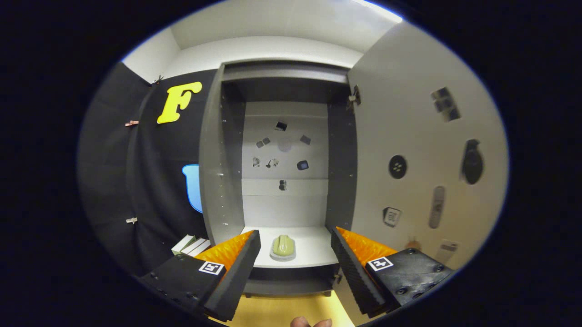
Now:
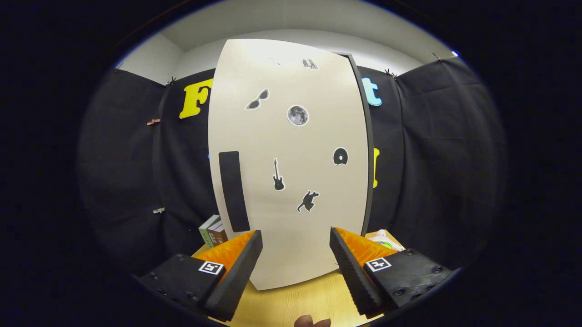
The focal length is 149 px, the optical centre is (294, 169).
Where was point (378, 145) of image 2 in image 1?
hidden
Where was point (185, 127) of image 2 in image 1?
[161, 133]
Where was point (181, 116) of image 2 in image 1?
[159, 121]
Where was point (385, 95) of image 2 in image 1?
hidden
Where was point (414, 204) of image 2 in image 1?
hidden
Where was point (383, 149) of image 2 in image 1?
hidden
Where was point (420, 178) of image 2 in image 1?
hidden
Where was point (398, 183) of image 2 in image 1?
hidden
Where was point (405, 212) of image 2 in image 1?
hidden
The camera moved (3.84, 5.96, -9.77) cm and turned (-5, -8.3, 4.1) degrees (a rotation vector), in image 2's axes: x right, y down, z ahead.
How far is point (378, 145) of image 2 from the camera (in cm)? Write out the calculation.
In image 1: hidden, so can't triangulate
Depth by eye ≈ 84.3 cm
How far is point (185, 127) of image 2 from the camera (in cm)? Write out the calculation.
In image 1: (161, 133)
Lens distortion: too large to triangulate
Depth by eye ≈ 65.6 cm
